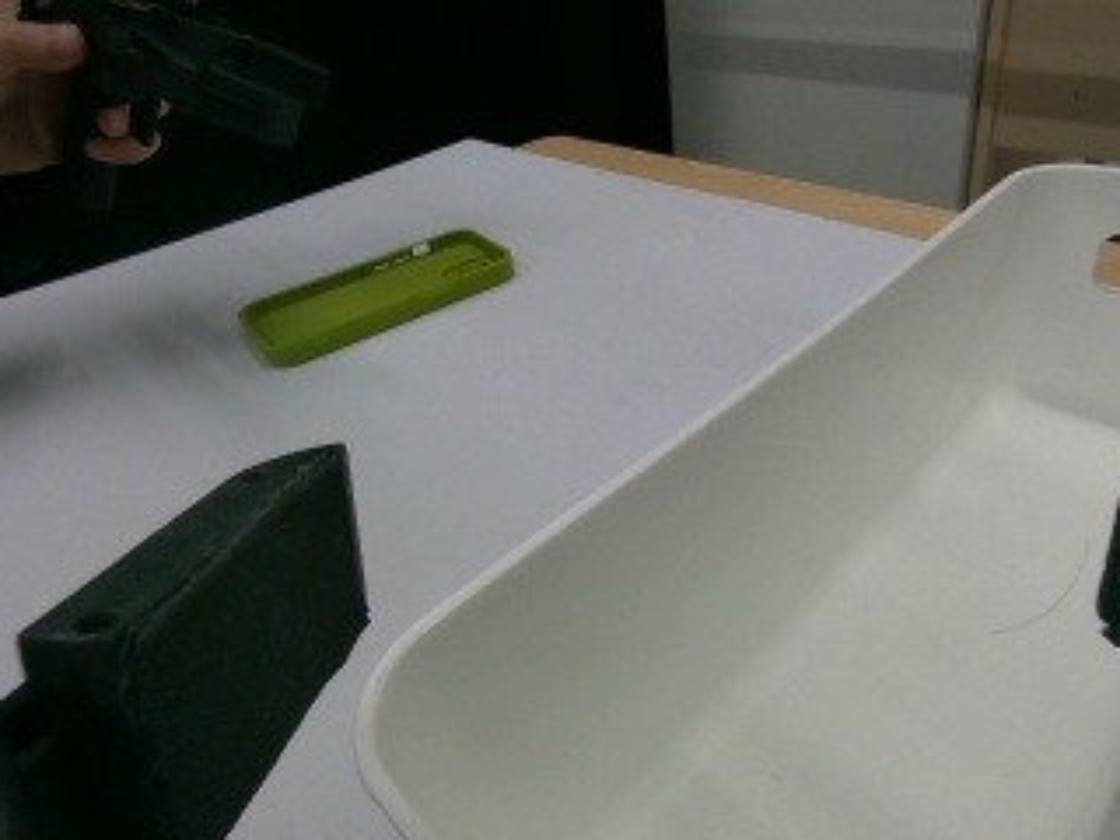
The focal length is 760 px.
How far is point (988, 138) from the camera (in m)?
1.439
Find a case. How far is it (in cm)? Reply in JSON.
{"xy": [379, 299], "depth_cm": 45.3}
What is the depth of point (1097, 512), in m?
0.254
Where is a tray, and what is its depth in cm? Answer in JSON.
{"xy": [897, 579], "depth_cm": 23.9}
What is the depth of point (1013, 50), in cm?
134.5
